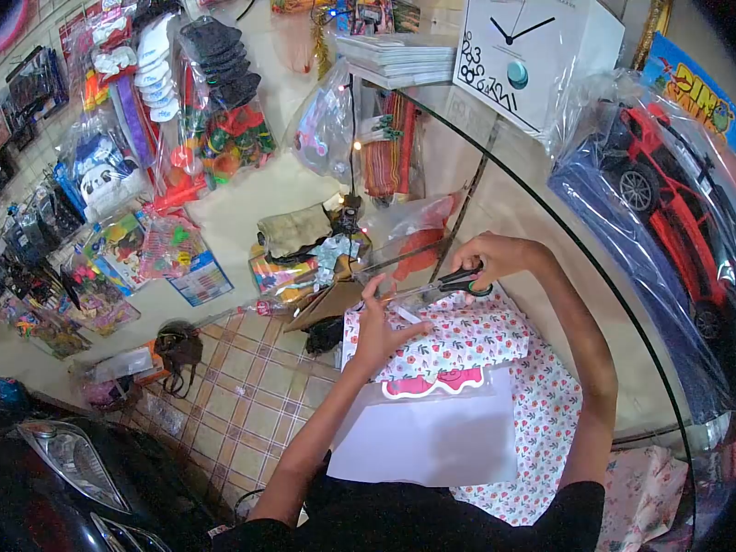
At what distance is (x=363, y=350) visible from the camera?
1.327 feet

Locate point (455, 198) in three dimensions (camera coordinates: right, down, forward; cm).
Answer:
(19.4, -17.0, 58.5)

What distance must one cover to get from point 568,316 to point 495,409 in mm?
242

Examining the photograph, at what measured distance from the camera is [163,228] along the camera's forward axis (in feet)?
2.610

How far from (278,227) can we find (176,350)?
3.197ft

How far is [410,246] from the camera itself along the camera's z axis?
756 millimetres

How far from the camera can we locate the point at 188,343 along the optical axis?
1345 millimetres

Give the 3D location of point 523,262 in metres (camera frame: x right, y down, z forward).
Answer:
(0.193, -0.017, 0.313)

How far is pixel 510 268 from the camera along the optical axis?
1.079 feet

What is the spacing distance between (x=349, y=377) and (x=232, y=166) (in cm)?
66.3

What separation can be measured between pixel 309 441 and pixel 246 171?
787 mm

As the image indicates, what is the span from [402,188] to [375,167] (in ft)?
0.372

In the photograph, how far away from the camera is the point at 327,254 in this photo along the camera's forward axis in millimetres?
1091

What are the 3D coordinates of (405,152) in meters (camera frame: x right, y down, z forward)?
(0.077, -0.247, 0.527)

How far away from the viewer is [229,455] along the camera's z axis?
1.118 m

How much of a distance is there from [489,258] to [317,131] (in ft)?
1.739

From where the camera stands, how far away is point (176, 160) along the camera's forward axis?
54.1cm

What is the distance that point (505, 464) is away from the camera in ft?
1.292
